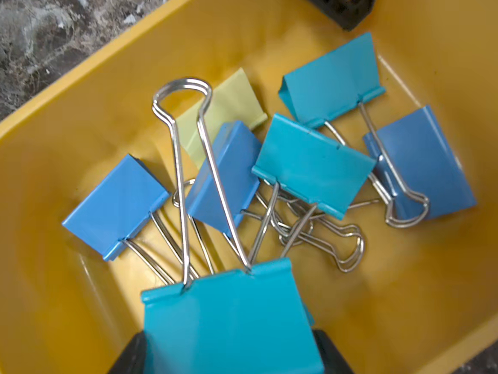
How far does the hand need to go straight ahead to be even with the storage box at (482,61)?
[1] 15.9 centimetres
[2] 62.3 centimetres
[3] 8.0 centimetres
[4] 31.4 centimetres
3
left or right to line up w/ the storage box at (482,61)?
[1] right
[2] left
1
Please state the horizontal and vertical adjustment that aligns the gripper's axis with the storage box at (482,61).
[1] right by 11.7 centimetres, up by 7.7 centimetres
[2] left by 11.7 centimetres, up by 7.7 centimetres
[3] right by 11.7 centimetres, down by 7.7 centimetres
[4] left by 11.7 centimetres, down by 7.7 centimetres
1
